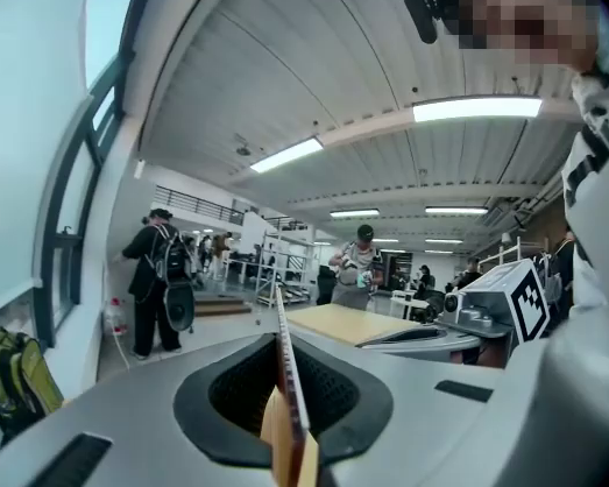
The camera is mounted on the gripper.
far object point [233, 217] vs point [154, 133]	point [233, 217]
nearest to cam (point [327, 226]|point [198, 322])	point [198, 322]
point [292, 156] depth from viewpoint (feet)	7
Euclidean distance point [327, 226] to point [233, 217] (feet)	11
point [398, 159] camera distance (feet)	8
camera range to point [225, 159] (feet)	9
distance between point [154, 133] and point [292, 156] (feet)	8
